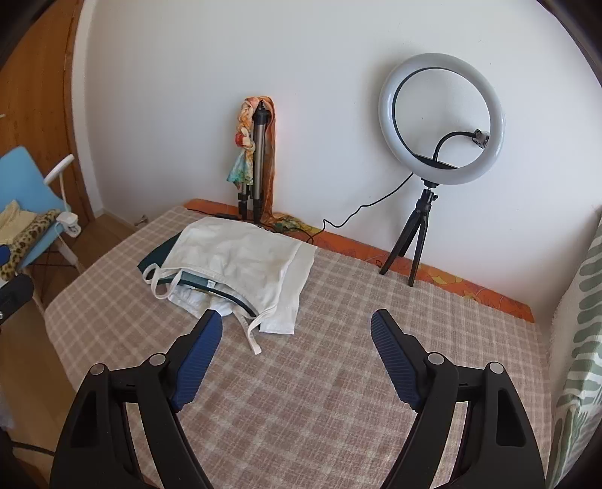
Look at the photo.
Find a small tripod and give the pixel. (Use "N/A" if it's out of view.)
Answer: <410, 233>
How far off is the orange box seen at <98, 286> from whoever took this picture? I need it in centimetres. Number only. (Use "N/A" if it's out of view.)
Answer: N/A
